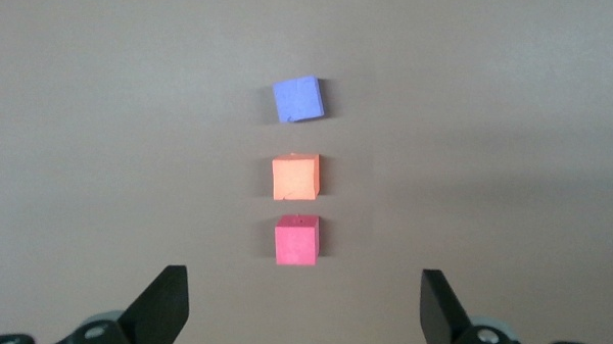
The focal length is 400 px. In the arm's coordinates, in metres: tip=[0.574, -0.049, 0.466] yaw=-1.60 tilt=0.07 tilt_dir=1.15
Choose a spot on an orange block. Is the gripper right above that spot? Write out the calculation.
Orange block: at (295, 177)
Spot straight below the gripper: (343, 162)
Error right in the image ≈ -0.068 m
Error up in the image ≈ -0.015 m
Image right, in the arm's axes = (cos(yaw), sin(yaw)) = (cos(-1.60), sin(-1.60)) = (-0.029, -1.000)
Image up, in the arm's axes = (-sin(yaw), cos(yaw)) = (1.000, -0.029)
Move = error right × image right + error up × image up = -0.068 × (-0.029, -1.000) + (-0.015) × (1.000, -0.029) = (-0.013, 0.068) m
New position = tip + move = (0.574, -0.049) + (-0.013, 0.068) = (0.561, 0.019) m
Distance to move = √((-0.013)² + 0.068²) = 0.069 m
Lined up (within 0.02 m)? 0.069 ≥ 0.02, so no
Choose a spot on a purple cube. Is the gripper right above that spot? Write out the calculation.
Purple cube: at (299, 99)
Spot straight below the gripper: (343, 162)
Error right in the image ≈ -0.059 m
Error up in the image ≈ 0.099 m
Image right, in the arm's axes = (cos(yaw), sin(yaw)) = (cos(-1.60), sin(-1.60)) = (-0.029, -1.000)
Image up, in the arm's axes = (-sin(yaw), cos(yaw)) = (1.000, -0.029)
Move = error right × image right + error up × image up = -0.059 × (-0.029, -1.000) + 0.099 × (1.000, -0.029) = (0.101, 0.056) m
New position = tip + move = (0.574, -0.049) + (0.101, 0.056) = (0.675, 0.007) m
Distance to move = √(0.101² + 0.056²) = 0.115 m
Lined up (within 0.02 m)? 0.115 ≥ 0.02, so no
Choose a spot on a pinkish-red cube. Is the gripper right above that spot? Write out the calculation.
Pinkish-red cube: at (296, 241)
Spot straight below the gripper: (343, 162)
Error right in the image ≈ -0.070 m
Error up in the image ≈ -0.113 m
Image right, in the arm's axes = (cos(yaw), sin(yaw)) = (cos(-1.60), sin(-1.60)) = (-0.029, -1.000)
Image up, in the arm's axes = (-sin(yaw), cos(yaw)) = (1.000, -0.029)
Move = error right × image right + error up × image up = -0.070 × (-0.029, -1.000) + (-0.113) × (1.000, -0.029) = (-0.111, 0.073) m
New position = tip + move = (0.574, -0.049) + (-0.111, 0.073) = (0.463, 0.024) m
Distance to move = √((-0.111)² + 0.073²) = 0.133 m
Lined up (within 0.02 m)? 0.133 ≥ 0.02, so no
